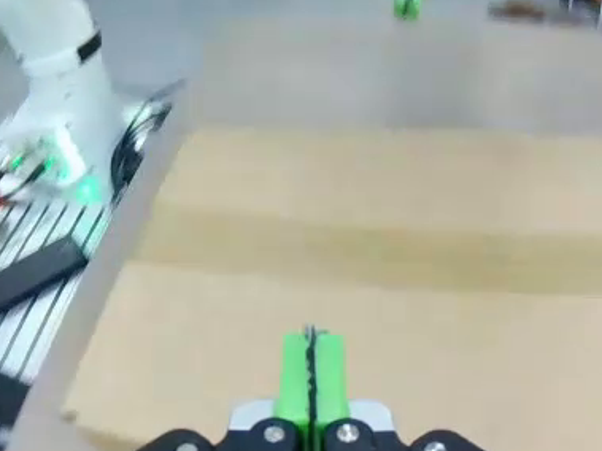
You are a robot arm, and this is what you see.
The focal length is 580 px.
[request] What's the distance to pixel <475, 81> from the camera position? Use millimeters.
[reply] 597 mm
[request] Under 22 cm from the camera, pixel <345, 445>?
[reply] Yes
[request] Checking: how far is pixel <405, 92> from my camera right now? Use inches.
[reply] 23.5 in
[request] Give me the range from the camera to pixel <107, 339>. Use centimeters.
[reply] 29.2 cm
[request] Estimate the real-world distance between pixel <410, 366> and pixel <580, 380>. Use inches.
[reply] 3.1 in
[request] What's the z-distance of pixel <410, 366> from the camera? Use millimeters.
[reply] 250 mm
